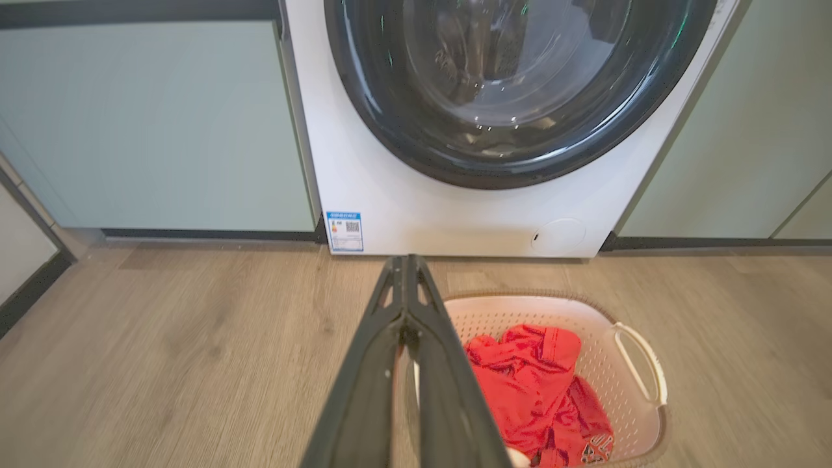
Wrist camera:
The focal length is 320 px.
gripper aperture needed for the label? Answer in a sentence.
For the label, the width is 7cm.
Along the viewing direction, how far away is the handle @ 622,329? Answer in a sentence.
From where the picture was taken, the handle @ 622,329 is about 43cm away.
As seen in the photo, which lies farther from the camera: the basket or the label? Answer in a sentence.
Comparing the label and the basket, the more distant object is the label.
If you measured straight from the large white washing machine @ 492,106 to the handle @ 622,329 with a ruler, what would you get? Answer in a sentence.
Measured point to point, the large white washing machine @ 492,106 and the handle @ 622,329 are 38cm apart.
need distance the label @ 342,221 to the basket @ 483,314
Answer in a sentence.
The distance separating the label @ 342,221 and the basket @ 483,314 is roughly 32cm.
